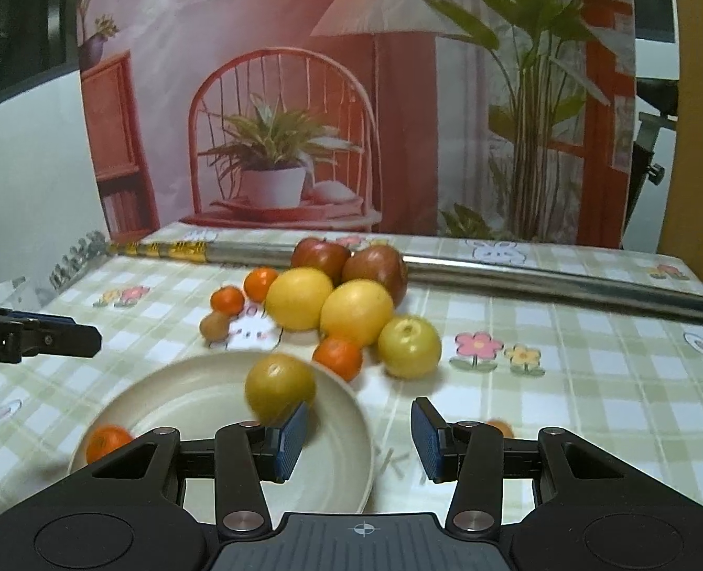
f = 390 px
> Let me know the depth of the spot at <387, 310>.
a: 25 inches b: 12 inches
b
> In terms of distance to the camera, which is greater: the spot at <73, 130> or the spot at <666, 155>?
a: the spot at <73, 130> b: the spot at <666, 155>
a
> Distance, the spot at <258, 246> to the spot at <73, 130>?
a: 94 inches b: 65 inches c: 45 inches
c
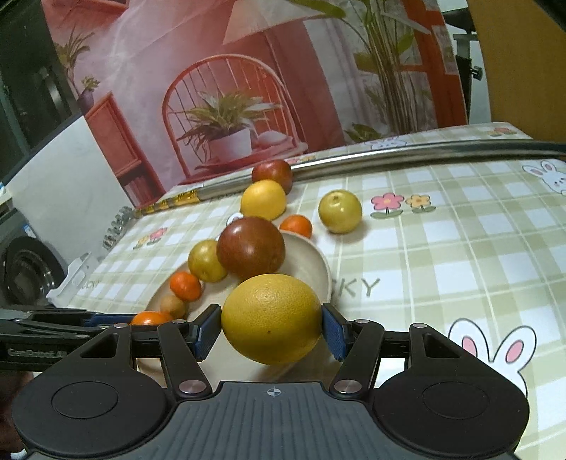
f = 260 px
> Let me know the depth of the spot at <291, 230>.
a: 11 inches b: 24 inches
a
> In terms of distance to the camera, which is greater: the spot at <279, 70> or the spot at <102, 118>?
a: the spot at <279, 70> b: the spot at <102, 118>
b
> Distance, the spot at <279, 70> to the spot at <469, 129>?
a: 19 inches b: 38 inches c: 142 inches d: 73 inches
a
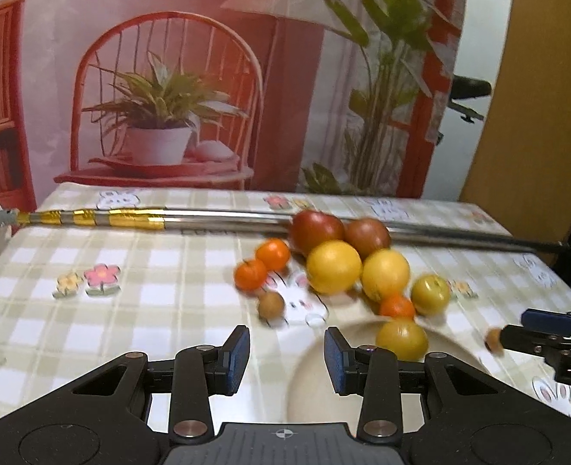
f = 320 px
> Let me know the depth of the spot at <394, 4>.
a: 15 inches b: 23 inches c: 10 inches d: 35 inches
b
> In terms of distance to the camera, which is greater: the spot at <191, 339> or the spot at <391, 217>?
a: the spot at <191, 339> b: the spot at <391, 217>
b
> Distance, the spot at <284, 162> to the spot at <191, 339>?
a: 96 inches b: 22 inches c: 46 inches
b
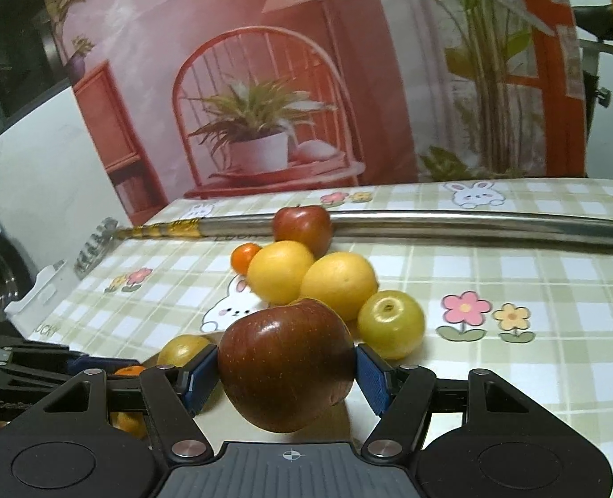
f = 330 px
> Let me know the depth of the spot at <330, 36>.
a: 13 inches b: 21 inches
b
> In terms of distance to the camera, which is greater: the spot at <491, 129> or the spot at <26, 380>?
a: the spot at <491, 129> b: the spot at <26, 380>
a
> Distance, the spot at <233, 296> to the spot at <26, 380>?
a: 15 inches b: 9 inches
b
